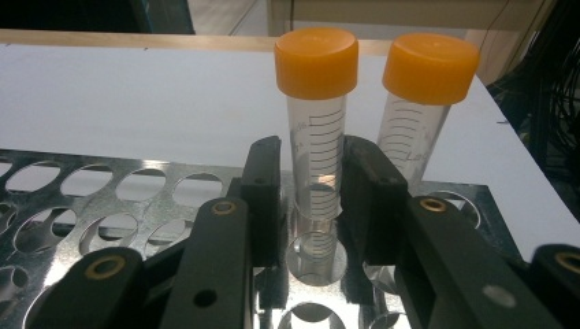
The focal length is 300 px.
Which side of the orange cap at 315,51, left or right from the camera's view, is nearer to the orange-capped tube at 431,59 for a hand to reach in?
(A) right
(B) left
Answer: A
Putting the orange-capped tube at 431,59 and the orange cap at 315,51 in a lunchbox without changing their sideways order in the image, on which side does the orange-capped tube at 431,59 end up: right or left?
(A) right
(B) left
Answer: A
